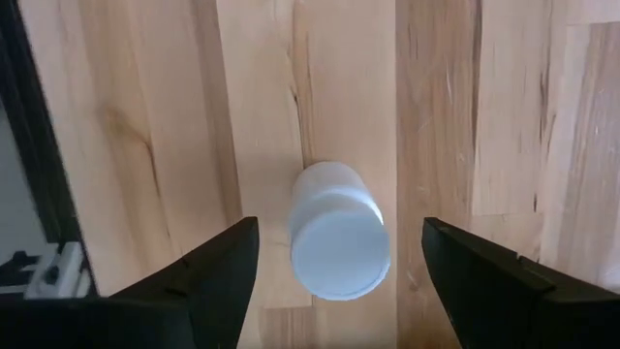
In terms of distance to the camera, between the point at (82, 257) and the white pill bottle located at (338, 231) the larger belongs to the point at (82, 257).
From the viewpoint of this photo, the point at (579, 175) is 7.1 inches away.
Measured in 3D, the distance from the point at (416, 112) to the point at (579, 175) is 4.1 inches.
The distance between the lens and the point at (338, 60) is 6.4 inches.
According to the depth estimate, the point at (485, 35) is 6.3 inches from the camera.
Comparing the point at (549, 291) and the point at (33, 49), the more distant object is the point at (33, 49).
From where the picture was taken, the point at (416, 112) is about 6.7 inches away.
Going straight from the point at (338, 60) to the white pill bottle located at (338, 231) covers 3.8 inches.
